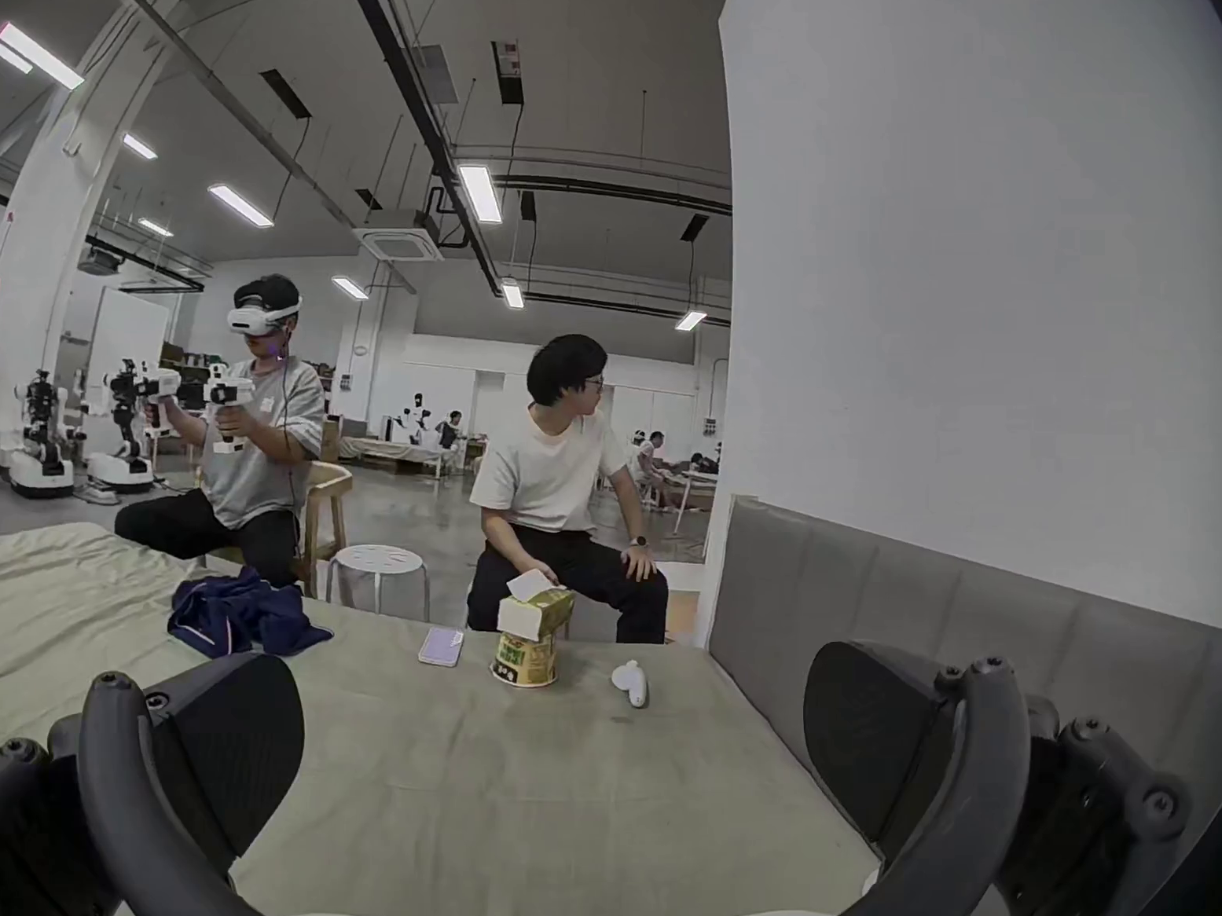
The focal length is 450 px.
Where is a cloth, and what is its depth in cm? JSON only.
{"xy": [533, 475], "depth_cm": 141.3}
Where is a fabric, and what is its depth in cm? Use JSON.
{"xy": [177, 525], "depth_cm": 106.6}
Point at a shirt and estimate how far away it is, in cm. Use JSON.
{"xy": [245, 483], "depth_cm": 121.0}
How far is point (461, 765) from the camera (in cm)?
49.5
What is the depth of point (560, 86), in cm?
459.1
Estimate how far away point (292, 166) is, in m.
4.84
